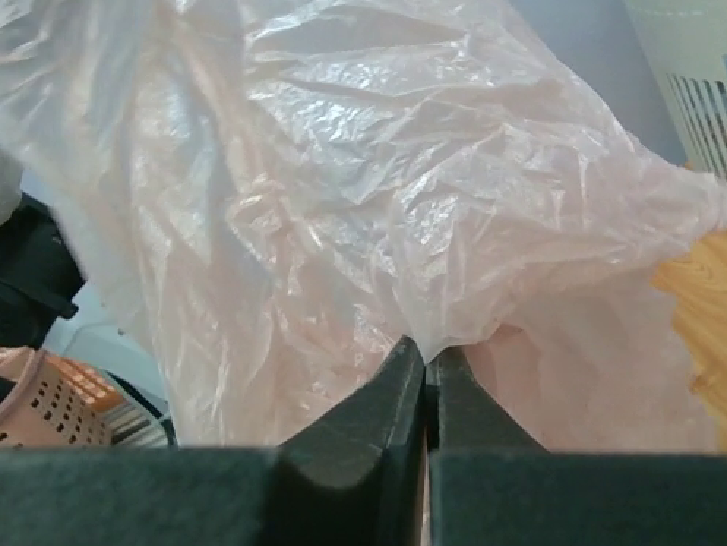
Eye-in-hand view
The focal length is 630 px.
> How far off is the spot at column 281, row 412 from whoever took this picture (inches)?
It's about 6.6 in away.
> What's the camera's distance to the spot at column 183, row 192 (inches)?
Its depth is about 7.2 in.
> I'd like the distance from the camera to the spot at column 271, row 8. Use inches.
The depth is 7.0 in.
